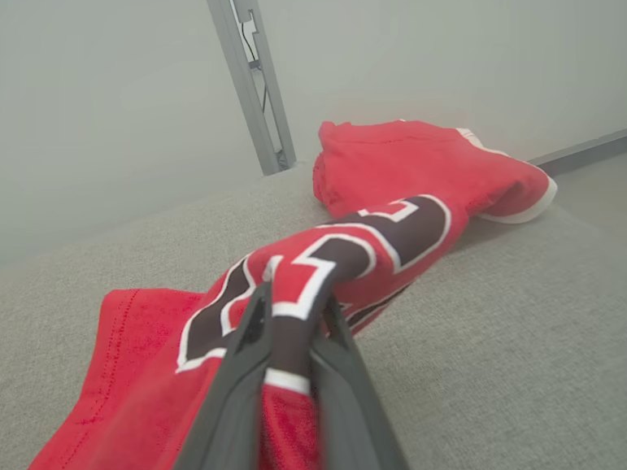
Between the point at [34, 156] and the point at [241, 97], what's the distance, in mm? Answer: ~351 mm.
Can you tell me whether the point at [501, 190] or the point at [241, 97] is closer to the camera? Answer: The point at [501, 190].
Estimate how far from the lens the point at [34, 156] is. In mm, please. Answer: ~623 mm.
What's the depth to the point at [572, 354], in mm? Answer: ~200 mm.
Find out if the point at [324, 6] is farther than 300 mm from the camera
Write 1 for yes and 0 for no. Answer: 1
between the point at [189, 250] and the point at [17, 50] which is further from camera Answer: The point at [17, 50].
